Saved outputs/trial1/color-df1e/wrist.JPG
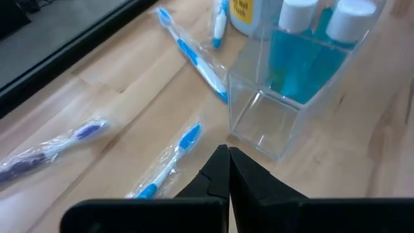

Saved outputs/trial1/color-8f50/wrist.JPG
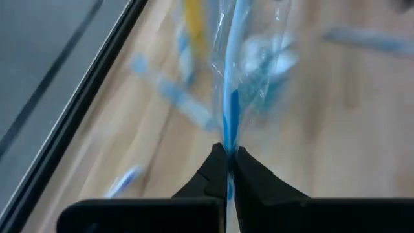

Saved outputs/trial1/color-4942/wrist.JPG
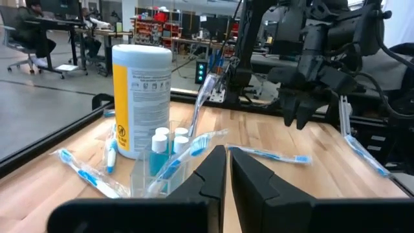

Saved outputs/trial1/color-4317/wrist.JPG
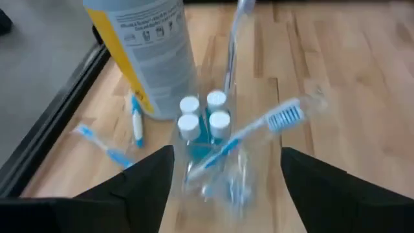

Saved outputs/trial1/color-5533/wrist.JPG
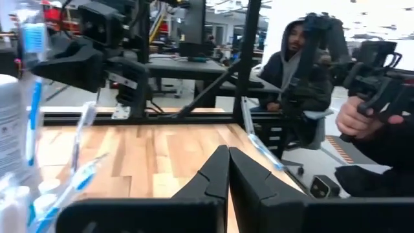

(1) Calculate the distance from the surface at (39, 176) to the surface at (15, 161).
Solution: 51 mm
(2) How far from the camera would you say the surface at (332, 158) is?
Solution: 2271 mm
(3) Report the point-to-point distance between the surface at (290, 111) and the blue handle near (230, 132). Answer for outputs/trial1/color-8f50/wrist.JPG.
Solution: 237 mm
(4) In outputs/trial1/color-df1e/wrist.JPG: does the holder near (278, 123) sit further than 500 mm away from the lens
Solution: no
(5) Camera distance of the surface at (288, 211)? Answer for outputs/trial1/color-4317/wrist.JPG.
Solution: 245 mm
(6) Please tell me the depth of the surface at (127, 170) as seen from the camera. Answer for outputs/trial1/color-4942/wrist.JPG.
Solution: 329 mm
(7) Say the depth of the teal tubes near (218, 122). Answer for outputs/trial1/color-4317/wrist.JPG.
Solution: 216 mm
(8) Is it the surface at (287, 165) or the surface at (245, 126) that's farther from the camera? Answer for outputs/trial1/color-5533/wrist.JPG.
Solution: the surface at (287, 165)
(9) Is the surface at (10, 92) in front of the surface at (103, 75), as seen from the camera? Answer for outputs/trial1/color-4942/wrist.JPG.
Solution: yes
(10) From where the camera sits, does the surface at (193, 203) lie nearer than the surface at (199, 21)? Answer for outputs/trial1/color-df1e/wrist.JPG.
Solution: yes
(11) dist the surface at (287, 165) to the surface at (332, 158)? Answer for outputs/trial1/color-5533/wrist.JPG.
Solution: 618 mm
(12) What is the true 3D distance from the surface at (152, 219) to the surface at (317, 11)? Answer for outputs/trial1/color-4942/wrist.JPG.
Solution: 440 mm
